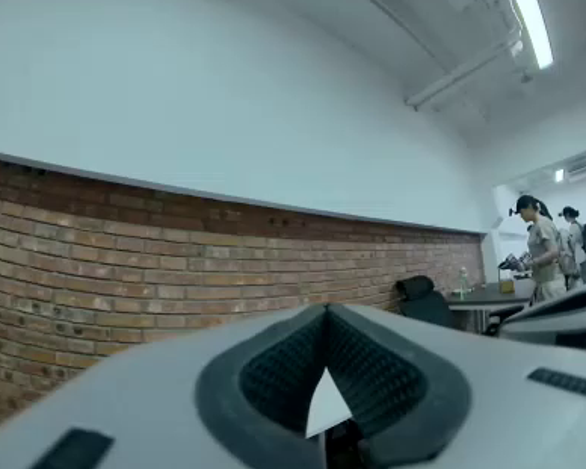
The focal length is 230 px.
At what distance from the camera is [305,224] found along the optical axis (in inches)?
49.38

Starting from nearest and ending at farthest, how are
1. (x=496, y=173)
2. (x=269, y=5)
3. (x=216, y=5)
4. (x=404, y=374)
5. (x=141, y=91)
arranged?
1. (x=404, y=374)
2. (x=141, y=91)
3. (x=216, y=5)
4. (x=269, y=5)
5. (x=496, y=173)

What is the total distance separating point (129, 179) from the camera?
0.75 metres

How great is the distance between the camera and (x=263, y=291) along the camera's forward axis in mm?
1082

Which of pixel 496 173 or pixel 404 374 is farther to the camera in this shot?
pixel 496 173

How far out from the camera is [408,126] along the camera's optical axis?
183.3 centimetres

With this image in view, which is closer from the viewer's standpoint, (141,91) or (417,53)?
(141,91)

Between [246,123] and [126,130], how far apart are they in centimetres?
52.6

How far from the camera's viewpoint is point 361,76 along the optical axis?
158.6 centimetres

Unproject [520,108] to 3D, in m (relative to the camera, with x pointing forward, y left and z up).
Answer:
(2.103, -3.433, 1.800)

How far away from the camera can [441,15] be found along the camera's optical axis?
127.0 cm

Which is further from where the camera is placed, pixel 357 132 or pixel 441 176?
pixel 441 176

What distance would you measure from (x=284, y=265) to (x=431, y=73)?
257.6 centimetres

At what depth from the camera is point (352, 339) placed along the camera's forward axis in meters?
0.09

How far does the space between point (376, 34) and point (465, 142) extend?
96.06 inches

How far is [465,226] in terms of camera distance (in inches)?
84.28

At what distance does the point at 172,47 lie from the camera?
83.2 cm

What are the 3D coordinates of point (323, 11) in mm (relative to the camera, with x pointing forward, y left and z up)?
(1332, -204, 1828)

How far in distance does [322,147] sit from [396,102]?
4.156 ft

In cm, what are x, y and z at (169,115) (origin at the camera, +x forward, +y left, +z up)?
(82.3, 52.8, 47.2)

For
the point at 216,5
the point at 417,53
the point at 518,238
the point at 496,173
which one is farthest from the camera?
the point at 518,238

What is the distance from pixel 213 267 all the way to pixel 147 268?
0.27m

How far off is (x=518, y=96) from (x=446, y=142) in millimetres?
1660
